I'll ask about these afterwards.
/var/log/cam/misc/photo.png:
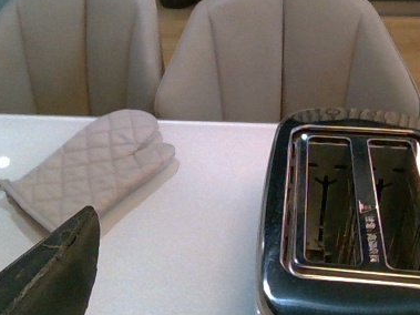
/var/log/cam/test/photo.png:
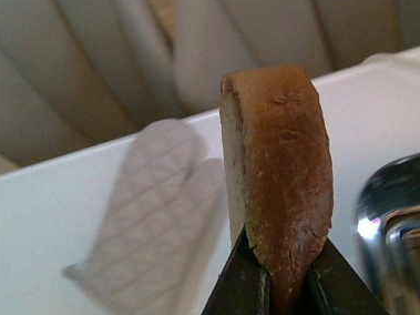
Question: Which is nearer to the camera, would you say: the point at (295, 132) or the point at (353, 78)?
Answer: the point at (295, 132)

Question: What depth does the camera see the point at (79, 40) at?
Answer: 0.851 m

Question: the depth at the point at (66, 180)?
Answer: 0.716 m

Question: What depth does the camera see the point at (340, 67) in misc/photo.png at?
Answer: 0.861 m

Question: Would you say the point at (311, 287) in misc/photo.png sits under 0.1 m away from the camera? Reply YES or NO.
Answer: NO

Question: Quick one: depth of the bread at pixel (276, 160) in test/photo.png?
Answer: 0.084 m

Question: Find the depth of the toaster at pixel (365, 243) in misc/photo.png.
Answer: 0.295 m

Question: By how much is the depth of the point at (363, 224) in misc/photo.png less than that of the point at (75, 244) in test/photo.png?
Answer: 0.334 m

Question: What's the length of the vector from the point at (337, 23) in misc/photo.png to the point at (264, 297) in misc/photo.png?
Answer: 0.697 m

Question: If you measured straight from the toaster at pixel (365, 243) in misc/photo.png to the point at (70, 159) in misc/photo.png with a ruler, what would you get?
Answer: 0.483 m

